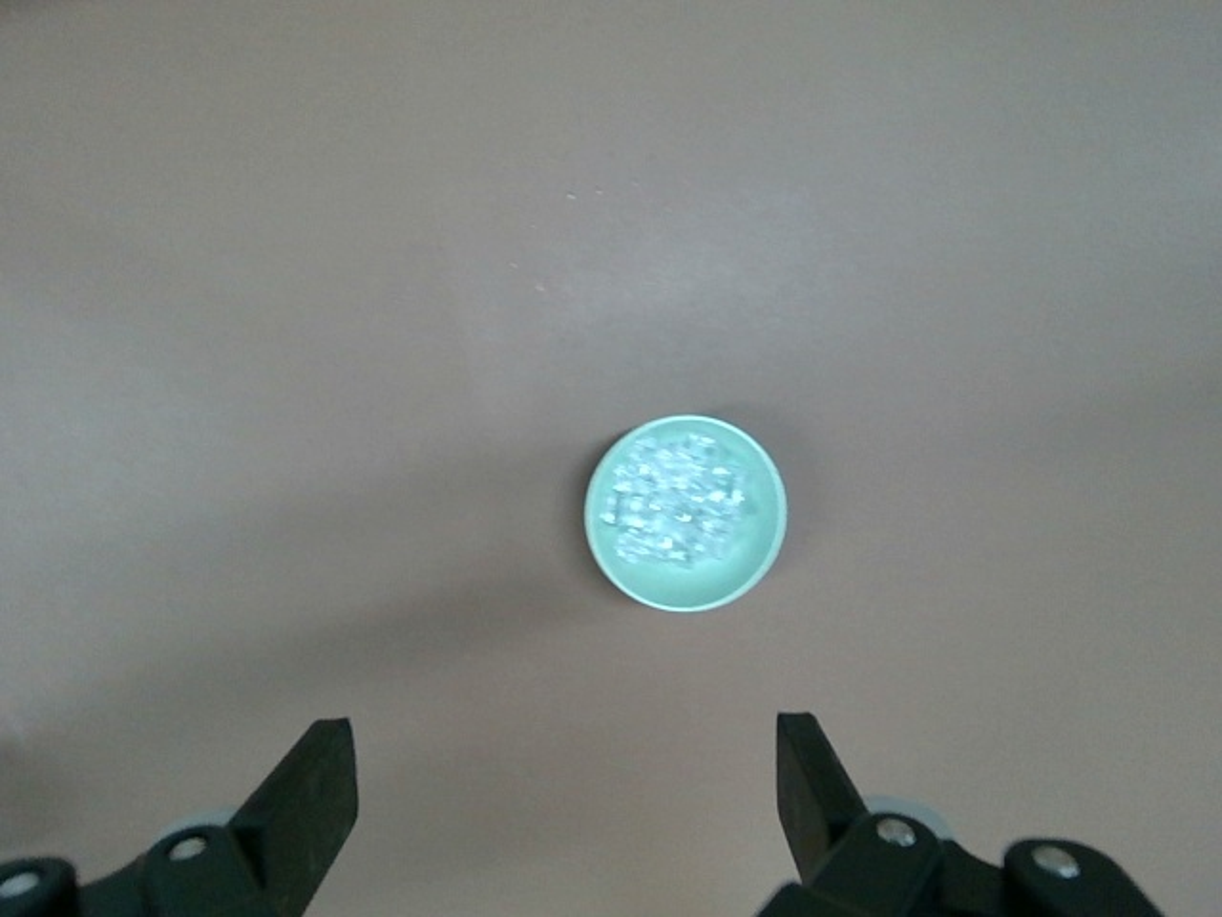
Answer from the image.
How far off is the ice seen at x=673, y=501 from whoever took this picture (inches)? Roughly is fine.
around 21 in
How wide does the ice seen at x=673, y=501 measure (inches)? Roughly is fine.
around 4 in
